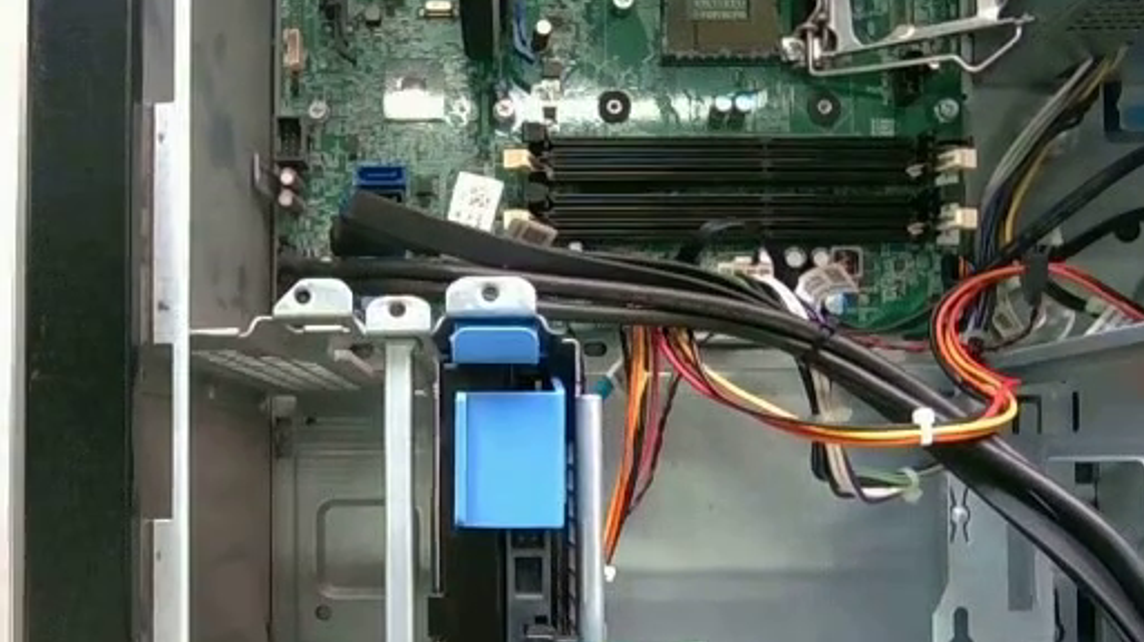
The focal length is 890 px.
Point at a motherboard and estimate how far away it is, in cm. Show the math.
Position in the image: (576, 72)
Edges: (280, 109), (964, 115)
Size in the image = √((964 - 280)² + (115 - 109)²) = 684 px
Actual size ≈ 24.3 cm
Depth = focal length × actual size / size in the image = 890 × 24.3 / 684 = 31.6 cm
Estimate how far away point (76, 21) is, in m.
0.15
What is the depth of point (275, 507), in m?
0.32
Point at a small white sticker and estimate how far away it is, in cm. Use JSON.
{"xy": [478, 195], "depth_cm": 24.2}
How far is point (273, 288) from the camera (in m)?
0.30
